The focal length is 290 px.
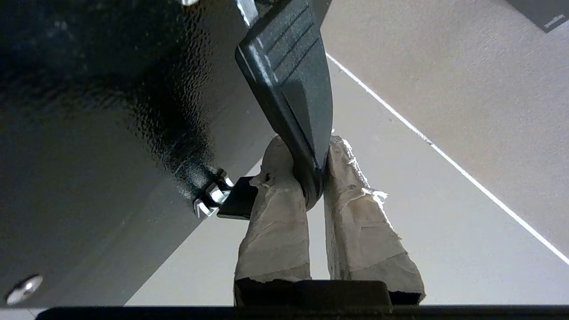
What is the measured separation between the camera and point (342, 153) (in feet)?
0.355
